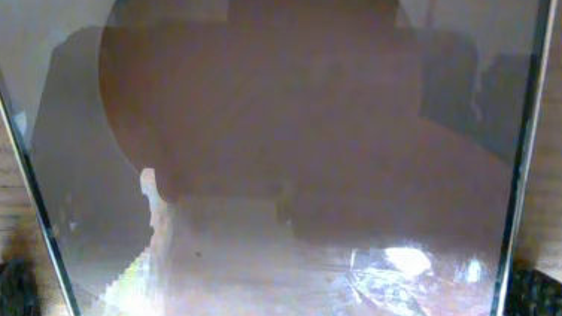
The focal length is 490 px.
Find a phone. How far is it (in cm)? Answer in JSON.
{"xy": [263, 18], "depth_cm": 6.7}
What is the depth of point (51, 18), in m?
0.07
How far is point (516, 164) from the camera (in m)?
0.08
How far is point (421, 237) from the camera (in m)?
0.08
